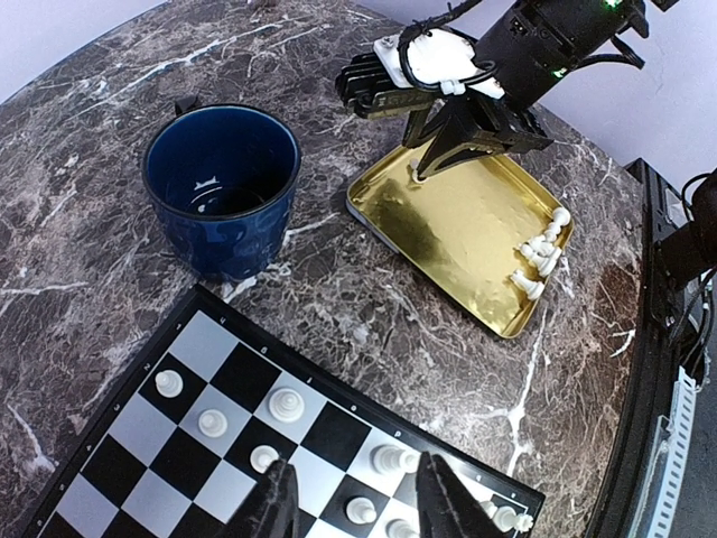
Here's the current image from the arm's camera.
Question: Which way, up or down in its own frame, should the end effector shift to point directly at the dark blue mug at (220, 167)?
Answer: up

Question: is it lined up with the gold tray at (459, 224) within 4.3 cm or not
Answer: no

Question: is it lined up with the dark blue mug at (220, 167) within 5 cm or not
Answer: no

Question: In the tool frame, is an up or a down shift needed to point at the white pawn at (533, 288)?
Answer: down

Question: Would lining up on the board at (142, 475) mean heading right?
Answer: no

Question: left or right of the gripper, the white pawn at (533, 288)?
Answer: right

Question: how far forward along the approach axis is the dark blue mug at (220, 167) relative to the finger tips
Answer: 20 cm

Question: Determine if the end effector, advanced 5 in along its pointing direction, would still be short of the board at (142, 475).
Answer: no

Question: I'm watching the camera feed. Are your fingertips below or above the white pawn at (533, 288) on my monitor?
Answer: below

